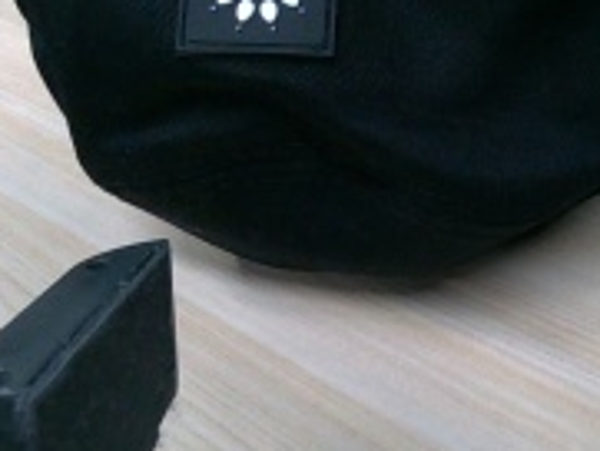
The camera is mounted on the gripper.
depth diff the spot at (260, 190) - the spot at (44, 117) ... -0.118 m
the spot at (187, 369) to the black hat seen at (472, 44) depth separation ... 0.031 m
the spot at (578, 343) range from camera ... 0.167 m
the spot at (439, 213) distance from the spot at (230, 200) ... 0.048 m
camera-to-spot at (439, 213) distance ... 0.161 m
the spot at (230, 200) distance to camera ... 0.168 m
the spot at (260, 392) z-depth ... 0.171 m
